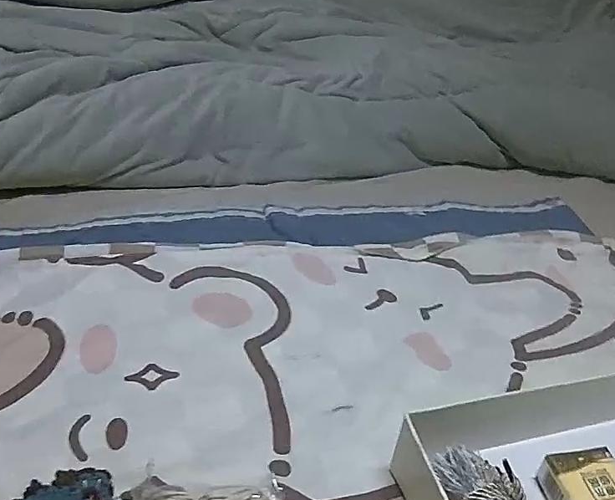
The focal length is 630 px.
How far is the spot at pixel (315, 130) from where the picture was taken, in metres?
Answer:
0.776 m
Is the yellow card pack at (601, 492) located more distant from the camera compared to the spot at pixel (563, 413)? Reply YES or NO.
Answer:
NO
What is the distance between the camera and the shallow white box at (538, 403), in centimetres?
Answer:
40.6 cm
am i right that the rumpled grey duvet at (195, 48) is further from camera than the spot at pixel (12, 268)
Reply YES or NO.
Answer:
YES
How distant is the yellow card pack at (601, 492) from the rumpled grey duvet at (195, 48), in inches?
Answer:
28.9 in
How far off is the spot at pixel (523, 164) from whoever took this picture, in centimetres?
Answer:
90.8 cm
